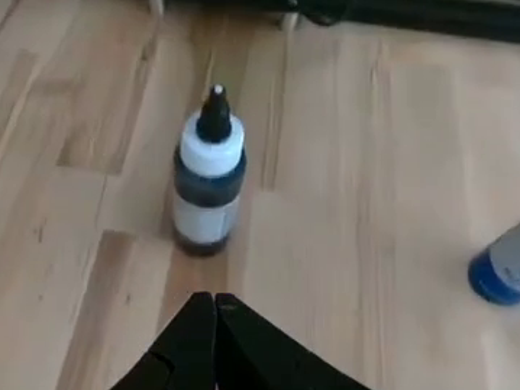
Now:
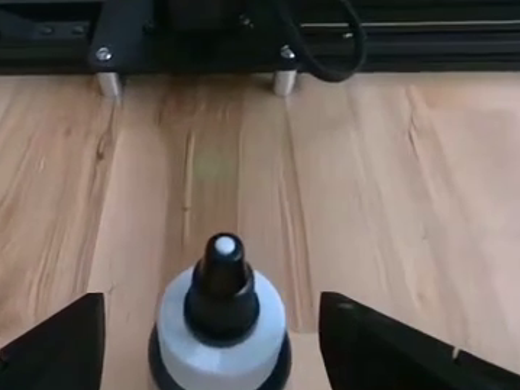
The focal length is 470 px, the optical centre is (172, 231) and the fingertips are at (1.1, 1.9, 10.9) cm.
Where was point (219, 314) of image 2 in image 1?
[212, 121]
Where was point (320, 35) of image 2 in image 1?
out of view
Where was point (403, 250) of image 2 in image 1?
[343, 147]
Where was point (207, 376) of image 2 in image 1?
[204, 159]
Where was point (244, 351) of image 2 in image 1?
[223, 148]
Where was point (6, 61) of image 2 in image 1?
out of view
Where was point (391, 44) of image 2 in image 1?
[371, 1]
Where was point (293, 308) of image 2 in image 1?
[262, 176]
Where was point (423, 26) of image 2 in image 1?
out of view
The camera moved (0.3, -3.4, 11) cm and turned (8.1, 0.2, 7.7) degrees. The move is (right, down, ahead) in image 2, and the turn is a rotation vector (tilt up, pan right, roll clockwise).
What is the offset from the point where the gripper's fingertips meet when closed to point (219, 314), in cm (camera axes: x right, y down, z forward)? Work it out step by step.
In image 1: (212, 121)
Lens distortion: small
Corrected for the turn = (212, 121) rotated by (-8.1, -0.2, -7.7) degrees = (199, 185)
Disparity in y = 185 - 314 = -129 px
Pixels from centre = 185 - 231 = -46 px
Depth = (focal length * move down - pixels from centre * move ahead) / disparity = (470 * (-3.4) - (-46) * 11) / (-129) = (-1598 - (-506)) / (-129) = -1092 / (-129) = 8.5 cm
Right of the camera = (x - centre x) * depth / focal length = (219 - 172) * 8.5 / 470 = 0.8 cm
Down from the camera = (y - centre y) * depth / focal length = (314 - 231) * 8.5 / 470 = 1.5 cm
Offset = (right, down, depth) - fingertips = (0.8, 1.5, 8.5) - (1.1, 1.9, 10.9) = (-0.3, -0.4, -2.4) cm
Would closing now pinch that exact spot? maybe
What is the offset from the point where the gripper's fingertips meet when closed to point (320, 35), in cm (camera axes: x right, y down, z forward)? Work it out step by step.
In image 1: out of view, so can't triangulate
Depth ~ 28.2 cm
Right of the camera = (x - centre x) * depth / focal length = (320 - 172) * 28.2 / 470 = 8.9 cm
Down from the camera = (y - centre y) * depth / focal length = (35 - 231) * 28.2 / 470 = -11.8 cm
Offset = (right, down, depth) - fingertips = (8.9, -11.8, 28.2) - (1.1, 1.9, 10.9) = (7.8, -13.7, 17.3) cm
Would closing now pinch that exact spot? no
